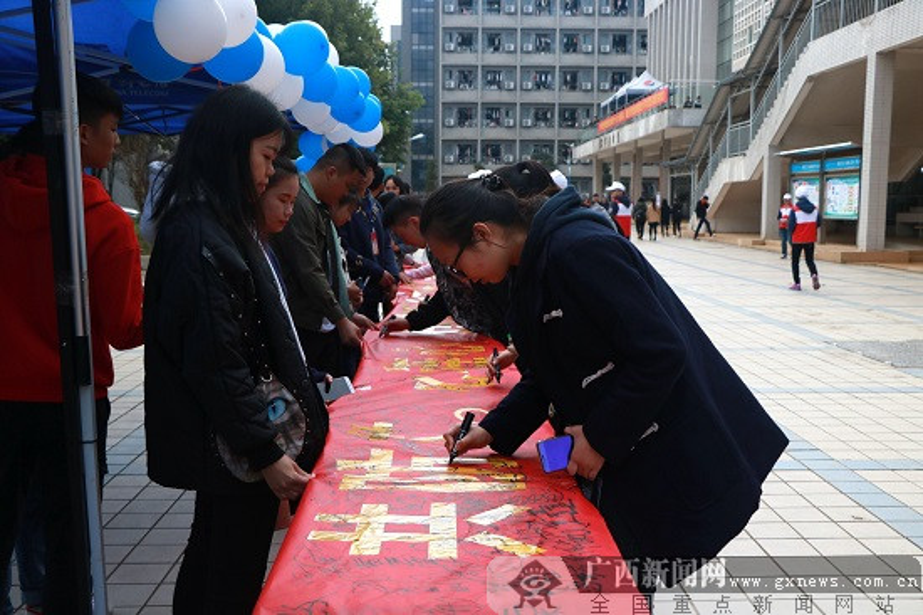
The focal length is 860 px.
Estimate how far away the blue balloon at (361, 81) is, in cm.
755.9
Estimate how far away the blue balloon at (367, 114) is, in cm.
772.7
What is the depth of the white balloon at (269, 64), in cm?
478.9
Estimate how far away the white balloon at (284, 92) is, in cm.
547.3
